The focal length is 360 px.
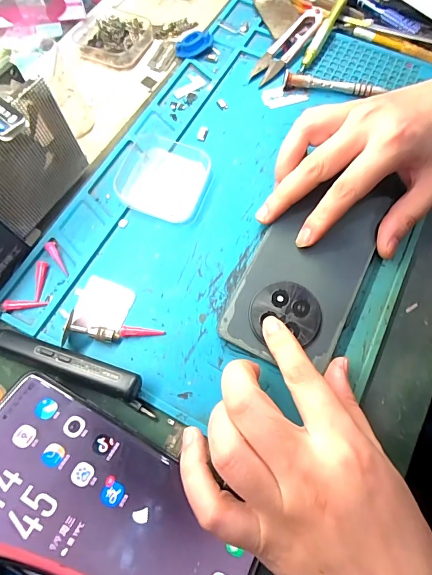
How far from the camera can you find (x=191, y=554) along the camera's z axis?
19.5 cm

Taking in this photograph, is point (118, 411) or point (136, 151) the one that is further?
point (136, 151)

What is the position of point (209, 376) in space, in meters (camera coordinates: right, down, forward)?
(-0.004, 0.057, 0.239)

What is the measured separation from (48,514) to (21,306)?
0.423 ft

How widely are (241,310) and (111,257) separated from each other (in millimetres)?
104

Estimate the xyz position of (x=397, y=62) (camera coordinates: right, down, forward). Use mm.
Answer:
(173, -214, 323)

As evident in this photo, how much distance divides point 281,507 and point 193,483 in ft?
0.136

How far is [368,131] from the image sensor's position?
0.227 m

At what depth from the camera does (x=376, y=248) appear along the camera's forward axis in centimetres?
25.6

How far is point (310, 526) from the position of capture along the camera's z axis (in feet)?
0.541

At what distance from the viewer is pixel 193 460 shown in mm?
185

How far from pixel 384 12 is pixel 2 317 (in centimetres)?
43.5

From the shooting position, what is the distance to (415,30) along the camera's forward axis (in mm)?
326

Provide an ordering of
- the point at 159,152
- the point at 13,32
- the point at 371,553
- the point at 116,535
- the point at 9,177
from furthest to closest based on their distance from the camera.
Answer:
1. the point at 13,32
2. the point at 159,152
3. the point at 9,177
4. the point at 116,535
5. the point at 371,553

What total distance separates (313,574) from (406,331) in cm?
15.4

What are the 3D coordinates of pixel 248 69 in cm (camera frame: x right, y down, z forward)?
(3.0, -20.5, 32.5)

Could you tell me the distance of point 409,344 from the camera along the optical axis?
0.244 m

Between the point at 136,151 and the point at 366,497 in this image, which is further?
the point at 136,151

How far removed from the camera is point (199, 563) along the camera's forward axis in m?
0.194

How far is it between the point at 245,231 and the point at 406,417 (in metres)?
0.166

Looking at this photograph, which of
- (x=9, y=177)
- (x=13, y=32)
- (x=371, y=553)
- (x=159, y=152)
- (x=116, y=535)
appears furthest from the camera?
(x=13, y=32)

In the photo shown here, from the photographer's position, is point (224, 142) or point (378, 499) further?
point (224, 142)

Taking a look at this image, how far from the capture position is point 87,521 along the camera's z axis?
0.636 ft
